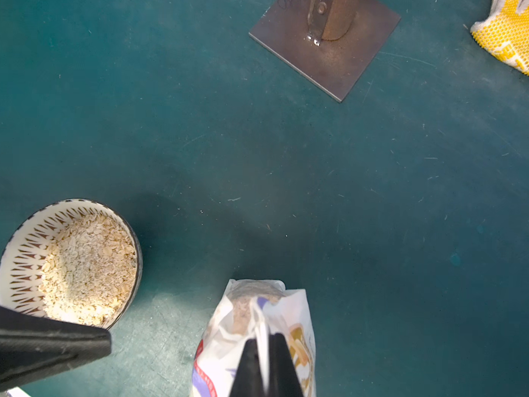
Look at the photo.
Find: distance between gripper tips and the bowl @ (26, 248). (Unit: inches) 9.4 inches
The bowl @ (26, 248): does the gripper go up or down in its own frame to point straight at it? down
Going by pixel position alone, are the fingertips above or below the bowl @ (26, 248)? below
